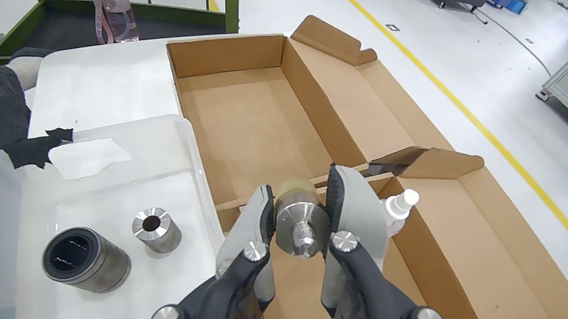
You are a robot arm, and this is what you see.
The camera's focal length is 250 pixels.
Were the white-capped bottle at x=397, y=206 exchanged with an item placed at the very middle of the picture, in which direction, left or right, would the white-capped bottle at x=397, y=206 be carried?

left

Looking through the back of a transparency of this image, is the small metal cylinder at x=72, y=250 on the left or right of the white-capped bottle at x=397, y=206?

right

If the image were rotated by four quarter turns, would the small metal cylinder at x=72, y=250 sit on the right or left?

left

